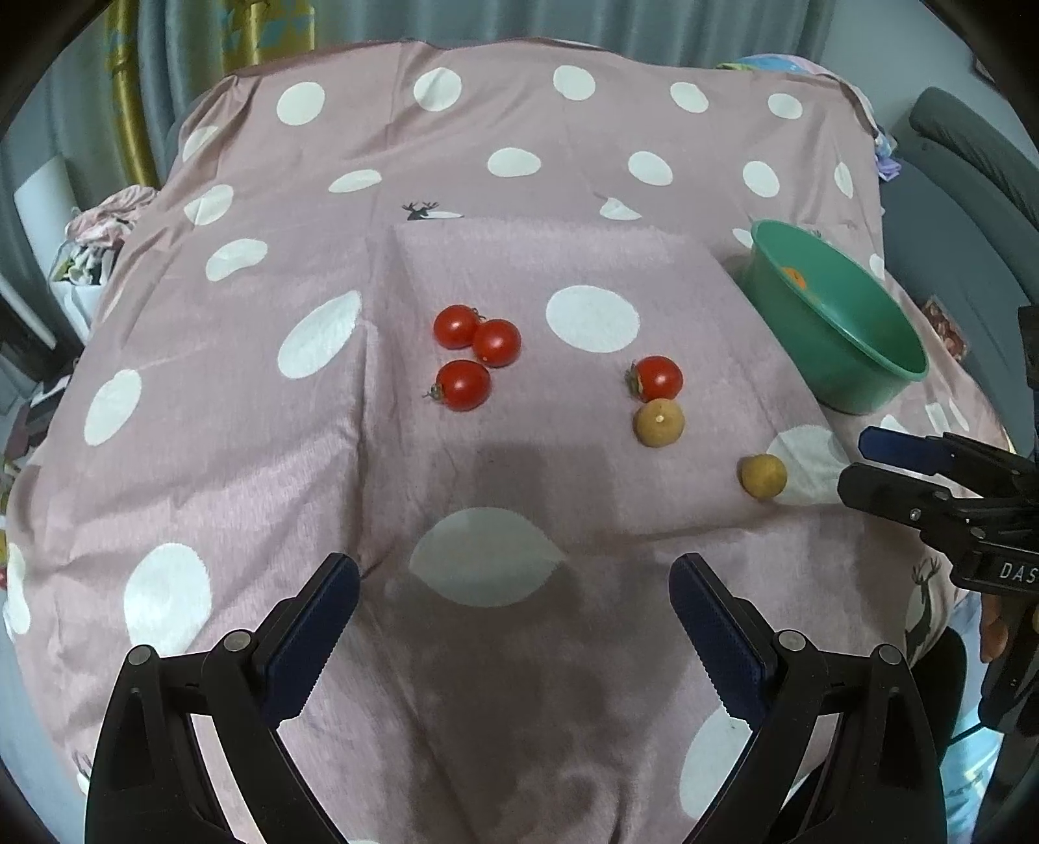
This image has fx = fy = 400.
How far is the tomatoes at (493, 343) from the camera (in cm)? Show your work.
True span ≈ 3.0 cm
Edges: (471, 343), (521, 343)
Span in the image = 521 - 471 = 50 px
Distance from the camera = focal length × true span / span in the image = 400 × 3.0 / 50 = 24.0 cm
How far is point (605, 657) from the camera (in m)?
0.131
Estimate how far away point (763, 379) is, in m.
0.231
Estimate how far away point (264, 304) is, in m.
0.249
